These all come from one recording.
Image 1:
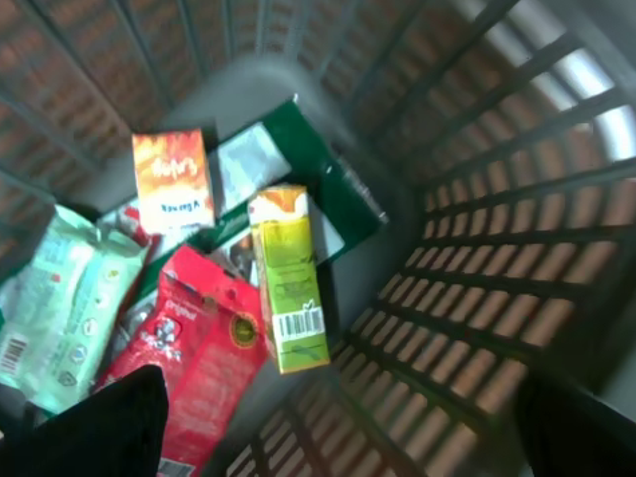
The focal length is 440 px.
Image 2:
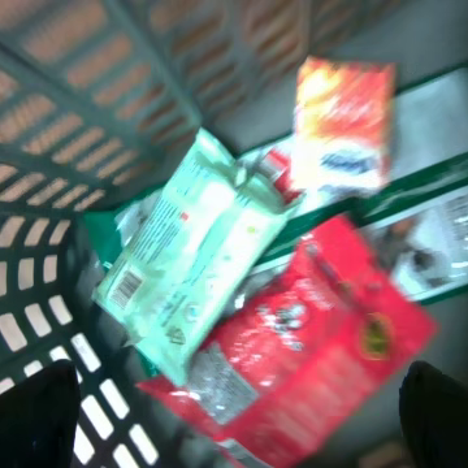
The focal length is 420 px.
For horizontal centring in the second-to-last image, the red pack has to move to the right.
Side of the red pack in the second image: right.
